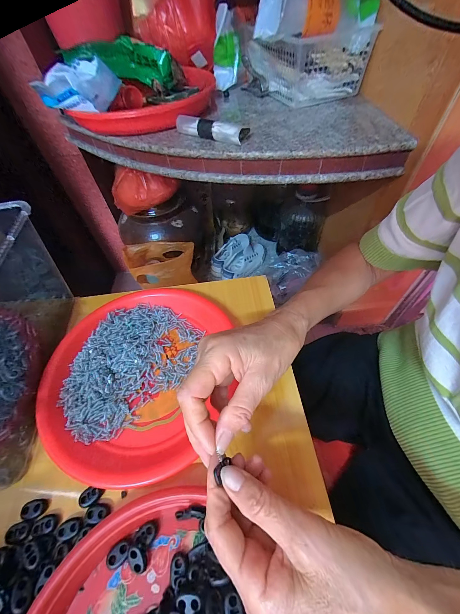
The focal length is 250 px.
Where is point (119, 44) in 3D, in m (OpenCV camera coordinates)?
(-0.233, -0.555, 0.532)

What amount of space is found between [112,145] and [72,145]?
0.246 metres

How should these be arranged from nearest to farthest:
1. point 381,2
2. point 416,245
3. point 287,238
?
1. point 416,245
2. point 381,2
3. point 287,238

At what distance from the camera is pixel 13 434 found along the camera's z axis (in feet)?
0.873

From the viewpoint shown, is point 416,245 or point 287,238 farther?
point 287,238

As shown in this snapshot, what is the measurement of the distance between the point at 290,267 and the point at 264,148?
392 millimetres

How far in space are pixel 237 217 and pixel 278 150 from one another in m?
0.609

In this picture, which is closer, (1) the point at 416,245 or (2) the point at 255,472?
(2) the point at 255,472

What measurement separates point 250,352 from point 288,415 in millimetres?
129

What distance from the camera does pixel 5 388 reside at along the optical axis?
0.857 ft

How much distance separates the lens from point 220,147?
0.488 m

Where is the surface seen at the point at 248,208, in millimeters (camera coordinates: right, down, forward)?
(74, -405, 1034)

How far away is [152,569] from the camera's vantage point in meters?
0.211

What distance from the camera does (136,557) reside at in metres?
0.209

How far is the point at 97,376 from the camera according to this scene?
0.977 feet

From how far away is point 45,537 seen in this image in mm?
225

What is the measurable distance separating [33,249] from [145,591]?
39.3 centimetres

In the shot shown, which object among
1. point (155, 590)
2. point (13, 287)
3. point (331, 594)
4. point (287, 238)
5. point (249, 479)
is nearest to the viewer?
point (331, 594)

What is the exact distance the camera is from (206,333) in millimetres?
342

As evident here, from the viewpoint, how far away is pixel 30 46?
0.582m

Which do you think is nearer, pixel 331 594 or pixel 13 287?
pixel 331 594

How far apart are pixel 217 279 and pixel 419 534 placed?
2.738 feet

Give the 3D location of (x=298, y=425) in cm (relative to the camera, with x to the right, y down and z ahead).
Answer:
(7.4, 12.9, 27.3)
